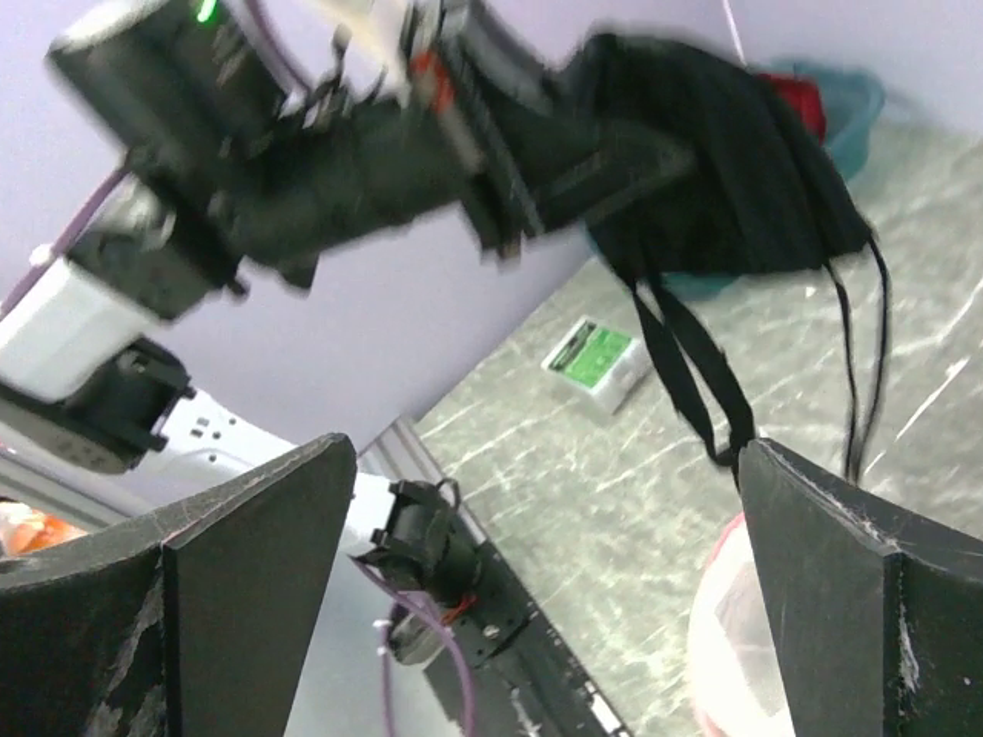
[request] Is the bag near [757, 215] rightward of where the gripper currently is? Write 1 for yes and 0 for no.
[reply] 1
[request] how much further does the gripper need to advance to be level with the bag near [757, 215]
Tell me briefly.
[reply] Approximately 13.6cm.
